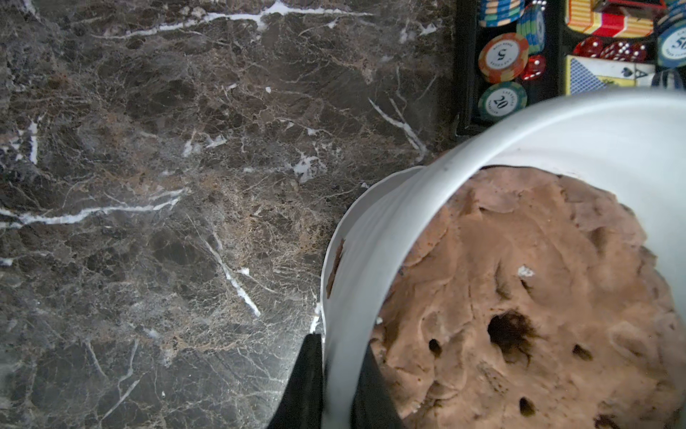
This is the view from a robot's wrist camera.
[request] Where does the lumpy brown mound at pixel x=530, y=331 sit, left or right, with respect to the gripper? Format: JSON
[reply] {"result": "right"}
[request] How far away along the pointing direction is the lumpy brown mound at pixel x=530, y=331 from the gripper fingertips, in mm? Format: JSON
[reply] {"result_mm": 15}
